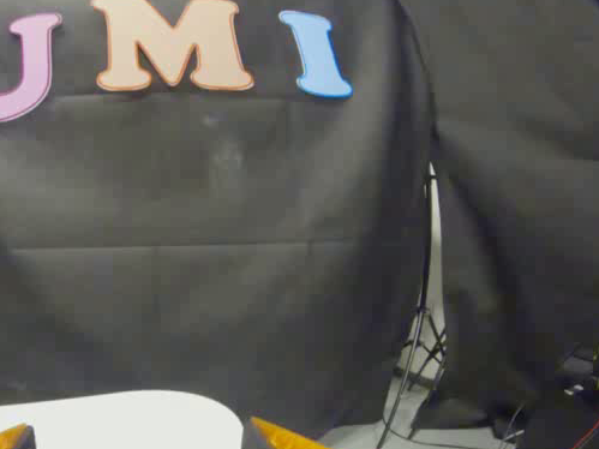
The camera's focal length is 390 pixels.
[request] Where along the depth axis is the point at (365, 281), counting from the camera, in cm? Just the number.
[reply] 98.6
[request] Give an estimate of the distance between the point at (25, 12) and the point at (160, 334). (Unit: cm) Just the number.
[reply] 95.1
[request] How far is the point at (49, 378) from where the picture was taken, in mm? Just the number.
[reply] 646
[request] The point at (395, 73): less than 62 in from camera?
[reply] Yes
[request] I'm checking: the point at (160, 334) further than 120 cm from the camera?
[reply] No
